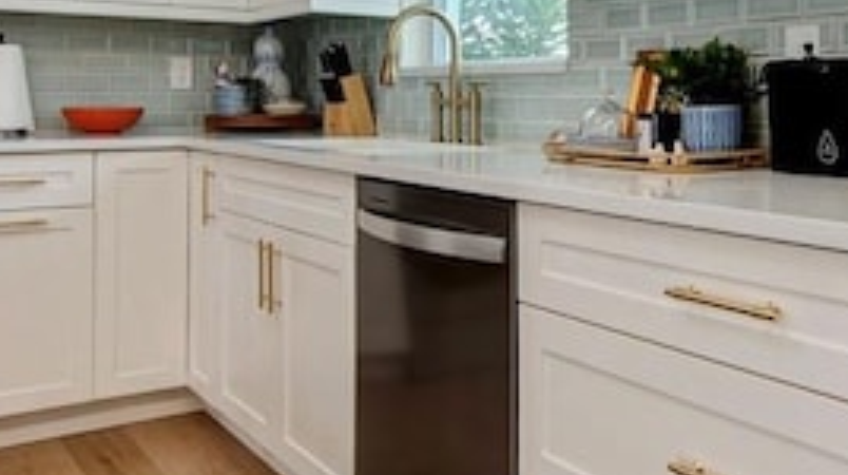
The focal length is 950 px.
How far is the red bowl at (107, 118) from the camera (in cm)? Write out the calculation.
Opposite edges: (60, 115), (144, 115)
Real size ≈ 30.0 cm
Size in the image = 144 - 60 = 84 px
Depth = focal length × real size / size in the image = 950 × 30.0 / 84 = 339.3 cm
